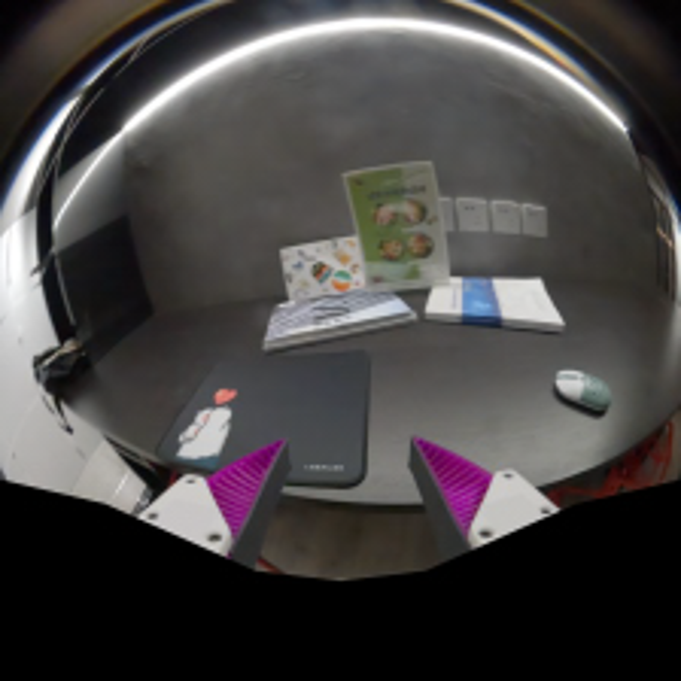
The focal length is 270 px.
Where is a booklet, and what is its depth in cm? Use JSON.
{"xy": [335, 314], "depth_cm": 57.1}
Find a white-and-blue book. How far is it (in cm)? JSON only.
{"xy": [494, 299], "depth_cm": 49.7}
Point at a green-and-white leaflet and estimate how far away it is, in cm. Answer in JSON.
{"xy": [390, 214], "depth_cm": 56.2}
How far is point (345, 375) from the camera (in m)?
0.392
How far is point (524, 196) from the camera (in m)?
0.511
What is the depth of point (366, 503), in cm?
21.5
